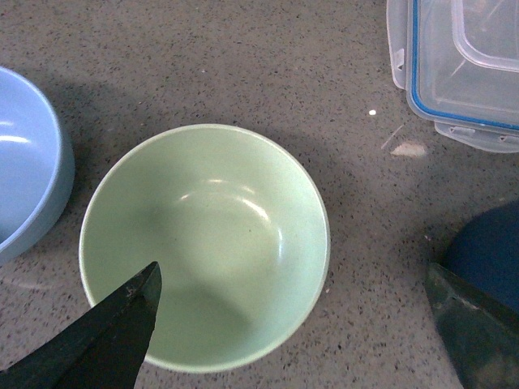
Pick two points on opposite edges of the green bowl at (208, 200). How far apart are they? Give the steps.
Physical span ≈ 13.1 cm
Edges: (120, 159), (293, 332)
Span in the image = sqrt((293 - 120)^2 + (332 - 159)^2) = 245 px
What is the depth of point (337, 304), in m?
0.221
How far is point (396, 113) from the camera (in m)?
0.267
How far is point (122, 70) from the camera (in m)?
0.265
